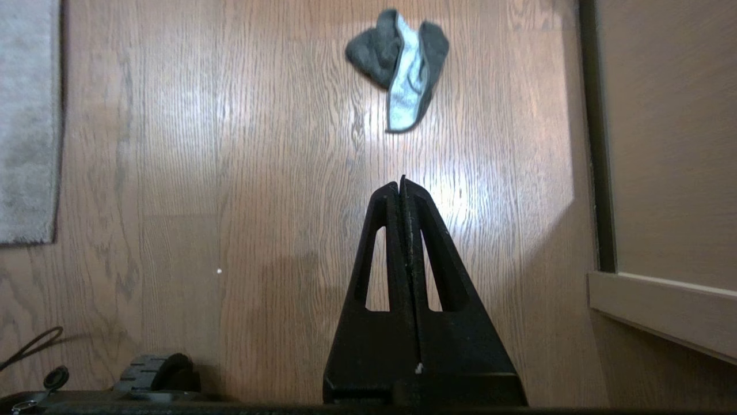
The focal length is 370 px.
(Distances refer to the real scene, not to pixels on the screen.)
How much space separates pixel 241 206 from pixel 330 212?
0.497 feet

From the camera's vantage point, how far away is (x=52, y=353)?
618 mm

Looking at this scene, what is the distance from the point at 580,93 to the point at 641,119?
16.0 centimetres

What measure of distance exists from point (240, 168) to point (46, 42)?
16.24 inches

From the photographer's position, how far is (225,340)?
0.612 m

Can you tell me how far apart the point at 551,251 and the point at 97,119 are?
822 mm

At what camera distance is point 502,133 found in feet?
2.098

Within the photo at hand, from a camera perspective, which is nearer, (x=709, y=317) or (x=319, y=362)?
(x=709, y=317)

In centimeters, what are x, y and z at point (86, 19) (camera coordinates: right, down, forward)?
(-50.1, -33.5, 66.5)

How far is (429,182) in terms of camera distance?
62.5 centimetres

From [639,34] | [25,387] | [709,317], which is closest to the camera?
[709,317]

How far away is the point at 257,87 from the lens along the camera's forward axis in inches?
25.51

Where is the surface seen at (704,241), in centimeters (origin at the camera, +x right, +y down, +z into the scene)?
(39.2, 4.1, 41.3)

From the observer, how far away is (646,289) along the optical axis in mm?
484

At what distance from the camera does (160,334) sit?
61.6 centimetres

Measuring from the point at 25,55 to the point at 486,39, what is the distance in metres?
0.816

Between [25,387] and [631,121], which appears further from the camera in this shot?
[25,387]

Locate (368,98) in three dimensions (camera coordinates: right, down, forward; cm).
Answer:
(0.6, -18.7, 64.4)

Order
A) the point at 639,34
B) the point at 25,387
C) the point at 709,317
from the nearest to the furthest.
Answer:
the point at 709,317 → the point at 639,34 → the point at 25,387

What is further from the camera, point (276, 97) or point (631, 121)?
point (276, 97)

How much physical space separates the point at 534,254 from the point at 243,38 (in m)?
0.632

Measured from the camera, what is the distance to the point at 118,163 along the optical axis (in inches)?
25.27

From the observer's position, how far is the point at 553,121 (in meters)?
0.643
